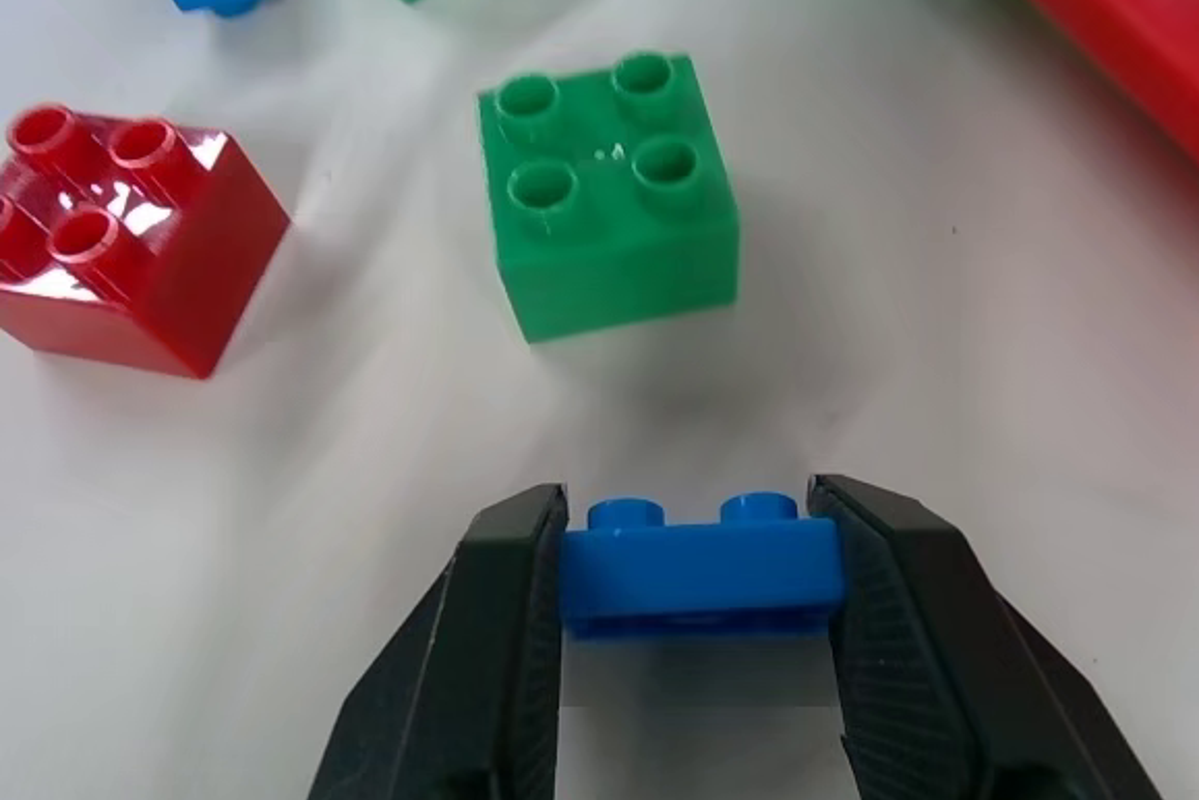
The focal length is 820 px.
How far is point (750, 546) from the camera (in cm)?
8.7
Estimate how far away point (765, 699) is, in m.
0.098
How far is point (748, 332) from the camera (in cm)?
12.4
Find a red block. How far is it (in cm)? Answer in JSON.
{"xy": [139, 224], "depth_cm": 11.3}
